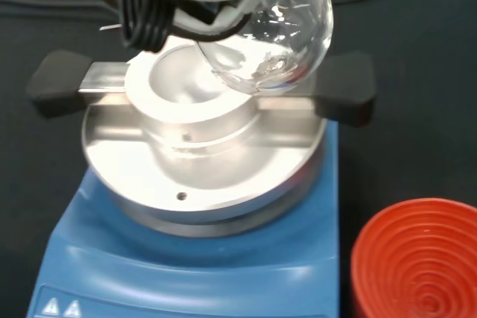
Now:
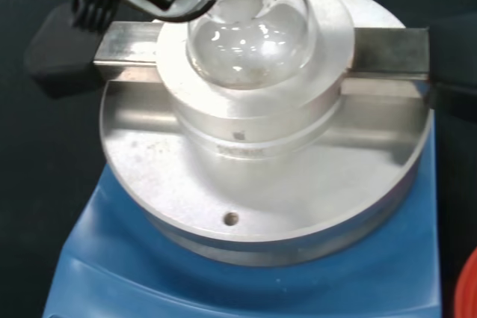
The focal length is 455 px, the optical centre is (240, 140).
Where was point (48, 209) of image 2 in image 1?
[32, 221]
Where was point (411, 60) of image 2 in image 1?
[305, 83]
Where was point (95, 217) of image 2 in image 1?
[78, 211]
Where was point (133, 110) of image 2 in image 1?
[108, 126]
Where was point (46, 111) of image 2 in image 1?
[30, 144]
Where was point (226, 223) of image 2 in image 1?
[178, 199]
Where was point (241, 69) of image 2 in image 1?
[187, 89]
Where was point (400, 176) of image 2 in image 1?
[302, 163]
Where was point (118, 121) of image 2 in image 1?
[97, 134]
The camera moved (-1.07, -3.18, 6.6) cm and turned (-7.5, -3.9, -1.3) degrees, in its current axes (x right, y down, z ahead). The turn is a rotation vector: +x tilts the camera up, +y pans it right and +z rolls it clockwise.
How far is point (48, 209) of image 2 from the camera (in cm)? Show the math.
Same point in image 1: (32, 221)
Lens distortion: small
Corrected for the turn = (32, 221) rotated by (7.5, 3.9, 1.3) degrees = (70, 155)
Parallax in y = 155 - 209 = -54 px
Pixels from centre = 155 - 140 = 15 px
Depth = (focal length × move down - pixels from centre × move ahead) / parallax = (455 × (-3.18) - 15 × 6.6) / (-54) = (-1446.9 - 99) / (-54) = -1545.9 / (-54) = 28.6 cm
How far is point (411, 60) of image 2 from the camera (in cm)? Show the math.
Same point in image 1: (305, 83)
Lens distortion: small
Corrected for the turn = (305, 83) rotated by (7.5, 3.9, 1.3) degrees = (341, 22)
Parallax in x = 341 - 411 = -70 px
Pixels from centre = 341 - 240 = 101 px
Depth = (focal length × move right - pixels from centre × move ahead) / parallax = (455 × (-1.07) - 101 × 6.6) / (-70) = (-486.85 - 666.6) / (-70) = -1153.45 / (-70) = 16.5 cm
